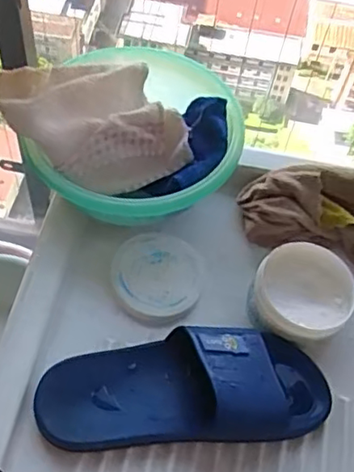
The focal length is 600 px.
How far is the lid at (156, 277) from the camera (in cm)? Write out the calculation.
Edge pixels: (109, 275), (203, 275)
Physical size parallel to the image plane ≈ 9.7 cm
Apparent size = 203 - 109 = 94 px
Distance from the camera = focal length * physical size / apparent size = 600 * 9.7 / 94 = 61.9 cm
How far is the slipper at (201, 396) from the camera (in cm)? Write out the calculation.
Edge pixels: (33, 397), (327, 381)
Physical size parallel to the image plane ≈ 26.5 cm
Apparent size = sqrt((327 - 33)^2 + (397 - 381)^2) = 294 px
Distance from the camera = focal length * physical size / apparent size = 600 * 26.5 / 294 = 54.1 cm
